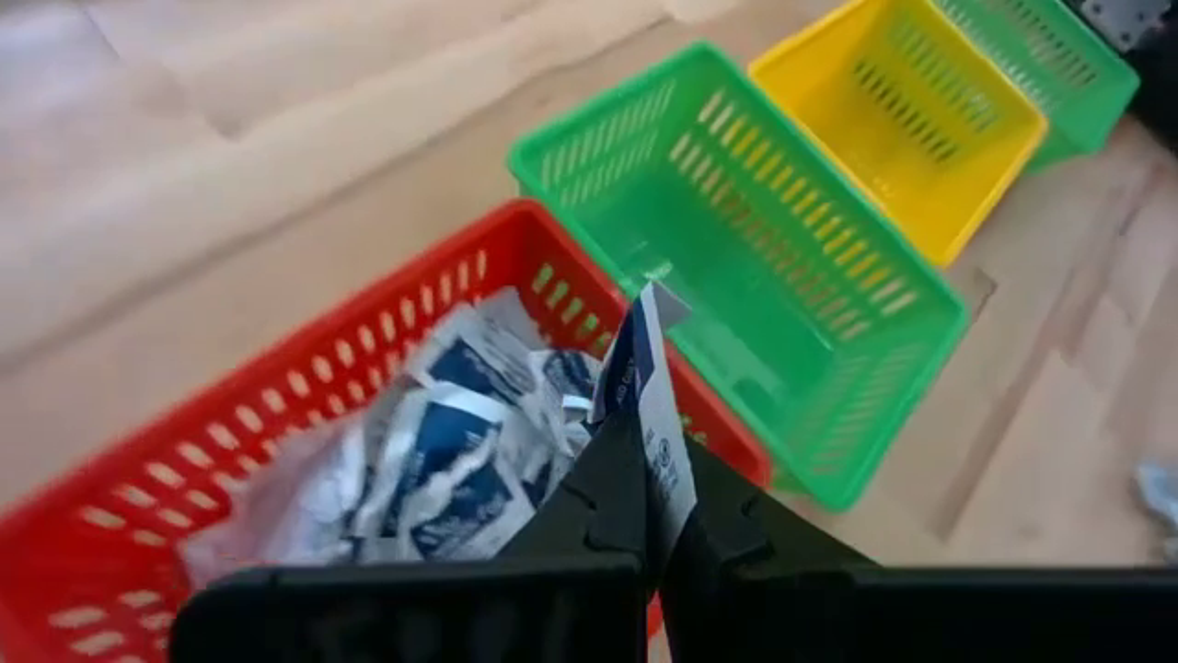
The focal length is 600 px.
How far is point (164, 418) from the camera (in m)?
0.13
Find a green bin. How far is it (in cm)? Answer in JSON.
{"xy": [681, 177], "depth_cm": 27.5}
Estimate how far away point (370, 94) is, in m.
0.25
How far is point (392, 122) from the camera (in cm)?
24.5
